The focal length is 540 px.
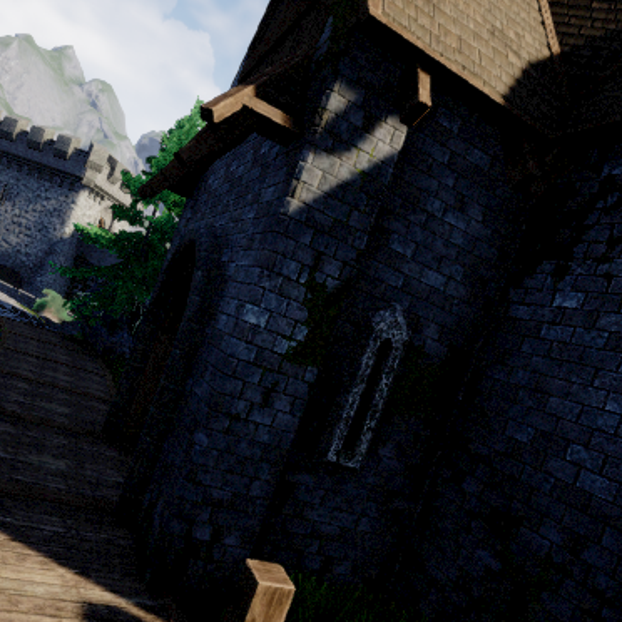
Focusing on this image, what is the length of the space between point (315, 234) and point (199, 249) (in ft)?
7.46

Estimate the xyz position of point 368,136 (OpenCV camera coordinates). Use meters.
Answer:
(0.58, -1.77, 5.62)

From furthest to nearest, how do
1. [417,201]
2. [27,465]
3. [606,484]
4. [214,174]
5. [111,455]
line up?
[214,174]
[111,455]
[27,465]
[417,201]
[606,484]

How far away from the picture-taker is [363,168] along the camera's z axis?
5.62 m

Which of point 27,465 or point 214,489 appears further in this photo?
point 27,465

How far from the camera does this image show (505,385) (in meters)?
6.12

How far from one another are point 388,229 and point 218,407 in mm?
2696

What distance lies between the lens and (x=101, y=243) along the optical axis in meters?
18.7

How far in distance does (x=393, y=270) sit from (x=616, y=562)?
3.45m

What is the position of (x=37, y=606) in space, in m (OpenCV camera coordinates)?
(-2.27, 2.45, 4.19)

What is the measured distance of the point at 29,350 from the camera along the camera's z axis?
1445cm

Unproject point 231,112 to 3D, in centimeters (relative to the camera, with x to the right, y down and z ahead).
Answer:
(-76, -186, 515)

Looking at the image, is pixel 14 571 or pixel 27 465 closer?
pixel 14 571

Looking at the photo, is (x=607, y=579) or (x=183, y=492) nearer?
(x=607, y=579)

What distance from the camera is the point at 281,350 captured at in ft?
17.8

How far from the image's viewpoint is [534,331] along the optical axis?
19.9 feet

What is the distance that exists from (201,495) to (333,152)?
3677mm

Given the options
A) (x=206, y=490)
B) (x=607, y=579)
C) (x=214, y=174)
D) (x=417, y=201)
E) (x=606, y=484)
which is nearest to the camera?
(x=607, y=579)

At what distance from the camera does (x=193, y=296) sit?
6.63m

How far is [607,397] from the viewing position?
16.5ft

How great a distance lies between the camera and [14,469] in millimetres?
6606

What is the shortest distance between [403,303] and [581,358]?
1.89m

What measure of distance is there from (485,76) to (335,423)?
409 centimetres
